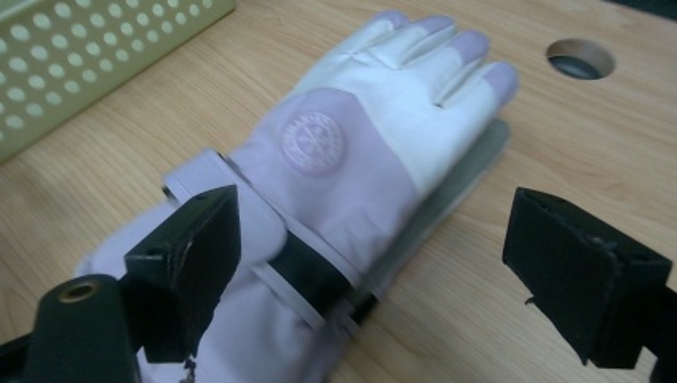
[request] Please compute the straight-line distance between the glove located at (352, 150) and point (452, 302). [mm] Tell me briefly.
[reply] The distance separating the glove located at (352, 150) and point (452, 302) is roughly 100mm.
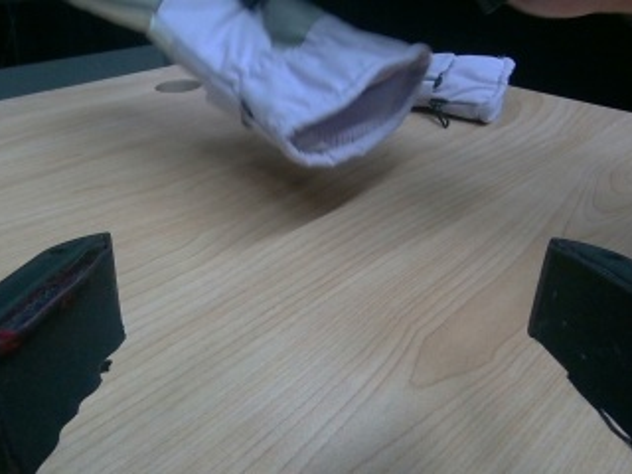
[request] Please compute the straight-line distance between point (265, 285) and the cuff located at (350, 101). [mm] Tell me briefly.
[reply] The distance separating point (265, 285) and the cuff located at (350, 101) is roughly 97mm.
